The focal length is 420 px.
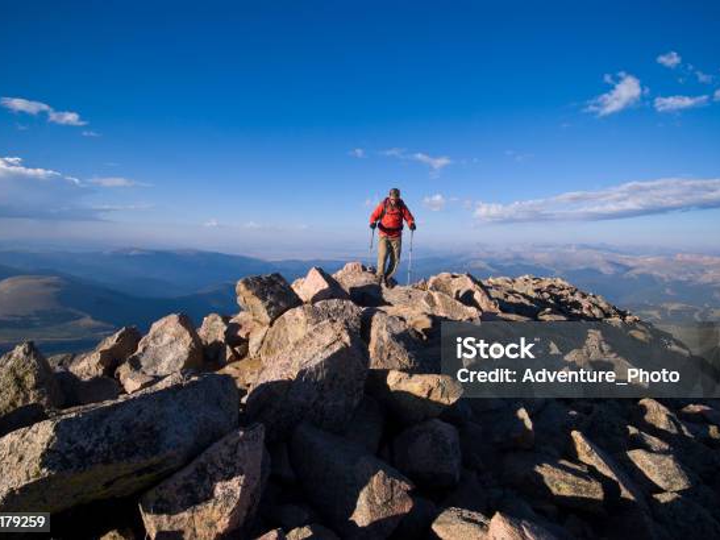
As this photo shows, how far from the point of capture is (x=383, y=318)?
495 inches

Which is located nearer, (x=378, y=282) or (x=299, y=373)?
(x=299, y=373)

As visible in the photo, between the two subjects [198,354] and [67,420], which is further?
[198,354]

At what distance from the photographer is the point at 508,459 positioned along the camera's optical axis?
10049mm

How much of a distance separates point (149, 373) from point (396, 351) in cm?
853

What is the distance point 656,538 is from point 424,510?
5188 mm

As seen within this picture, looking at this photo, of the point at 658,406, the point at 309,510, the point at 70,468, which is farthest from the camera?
the point at 658,406

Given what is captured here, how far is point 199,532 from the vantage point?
6151 mm

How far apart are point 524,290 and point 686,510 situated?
727 inches

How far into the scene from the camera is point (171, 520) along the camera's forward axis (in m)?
6.15

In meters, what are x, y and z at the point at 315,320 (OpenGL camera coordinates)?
(-1.36, -1.56, -13.03)

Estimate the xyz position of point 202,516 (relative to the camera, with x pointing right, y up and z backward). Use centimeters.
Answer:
(-227, -356, -615)

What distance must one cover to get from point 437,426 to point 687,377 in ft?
56.4

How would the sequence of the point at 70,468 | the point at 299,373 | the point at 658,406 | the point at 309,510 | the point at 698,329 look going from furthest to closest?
the point at 698,329, the point at 658,406, the point at 299,373, the point at 309,510, the point at 70,468

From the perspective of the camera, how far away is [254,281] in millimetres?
15009

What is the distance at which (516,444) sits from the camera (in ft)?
33.9

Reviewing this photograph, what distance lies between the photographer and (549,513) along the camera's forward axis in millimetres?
8828

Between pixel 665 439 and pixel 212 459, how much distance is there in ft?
45.5

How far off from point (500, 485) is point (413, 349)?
13.2 ft

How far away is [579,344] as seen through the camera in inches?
697

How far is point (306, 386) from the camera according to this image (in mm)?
8937

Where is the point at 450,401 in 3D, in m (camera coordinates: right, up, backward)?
(2.02, -2.91, -9.37)
